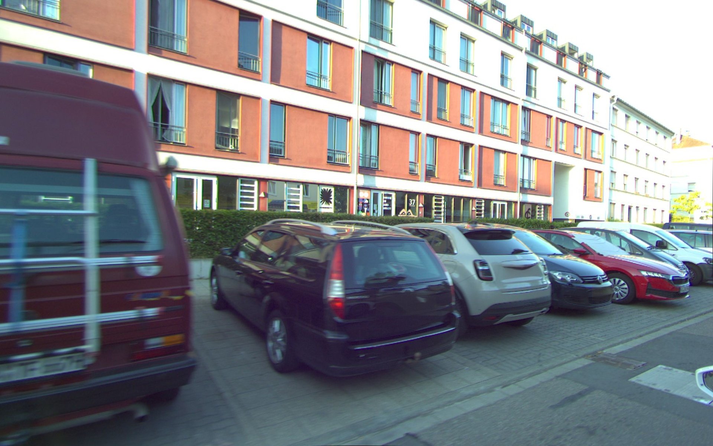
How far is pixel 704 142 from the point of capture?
64899mm

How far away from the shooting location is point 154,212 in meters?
2.49

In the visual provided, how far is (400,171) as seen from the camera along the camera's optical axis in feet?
69.4

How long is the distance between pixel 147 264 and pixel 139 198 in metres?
0.57

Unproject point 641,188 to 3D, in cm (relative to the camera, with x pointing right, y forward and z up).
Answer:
(3359, 4358, 419)

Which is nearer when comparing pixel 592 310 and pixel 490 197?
pixel 592 310

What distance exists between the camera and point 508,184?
27.1 meters

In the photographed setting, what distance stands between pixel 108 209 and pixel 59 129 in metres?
0.64

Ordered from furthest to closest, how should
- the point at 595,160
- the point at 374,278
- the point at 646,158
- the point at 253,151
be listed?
1. the point at 646,158
2. the point at 595,160
3. the point at 253,151
4. the point at 374,278

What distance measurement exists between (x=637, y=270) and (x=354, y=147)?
13.9m

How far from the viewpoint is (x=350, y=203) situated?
19362 millimetres

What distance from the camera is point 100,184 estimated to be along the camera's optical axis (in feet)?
8.54

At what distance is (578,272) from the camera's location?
649cm

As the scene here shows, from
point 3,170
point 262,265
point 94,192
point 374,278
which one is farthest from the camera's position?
point 262,265

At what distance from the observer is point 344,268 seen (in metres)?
3.20

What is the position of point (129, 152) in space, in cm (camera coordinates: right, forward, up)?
(-164, 261, 50)

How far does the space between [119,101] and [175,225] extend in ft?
3.36

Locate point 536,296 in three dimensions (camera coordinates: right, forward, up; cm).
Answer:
(242, 497, -93)

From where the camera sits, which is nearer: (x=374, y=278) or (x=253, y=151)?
(x=374, y=278)

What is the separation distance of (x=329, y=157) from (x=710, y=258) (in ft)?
48.9

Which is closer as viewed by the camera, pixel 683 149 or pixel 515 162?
pixel 515 162

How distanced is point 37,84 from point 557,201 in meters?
36.8

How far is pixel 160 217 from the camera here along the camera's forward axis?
2.53 m
